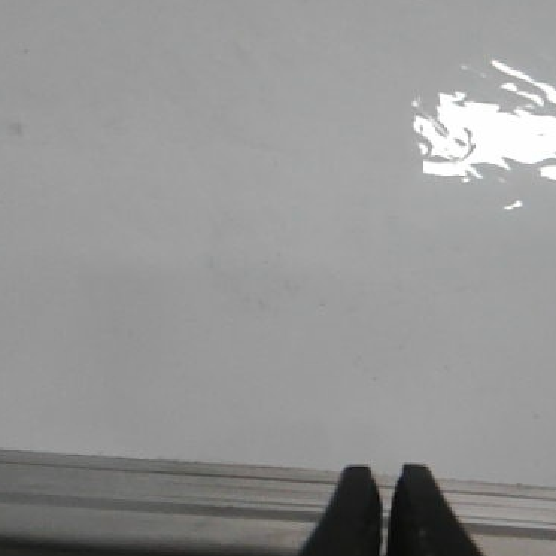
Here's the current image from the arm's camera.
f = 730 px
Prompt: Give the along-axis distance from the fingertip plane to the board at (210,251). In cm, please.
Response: Approx. 7.1 cm.

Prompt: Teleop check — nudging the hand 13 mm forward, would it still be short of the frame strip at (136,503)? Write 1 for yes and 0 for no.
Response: 1

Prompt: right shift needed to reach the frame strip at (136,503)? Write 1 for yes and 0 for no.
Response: 0

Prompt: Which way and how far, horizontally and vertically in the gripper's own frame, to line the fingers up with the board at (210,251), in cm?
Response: Left by 4.1 cm, up by 2.4 cm.

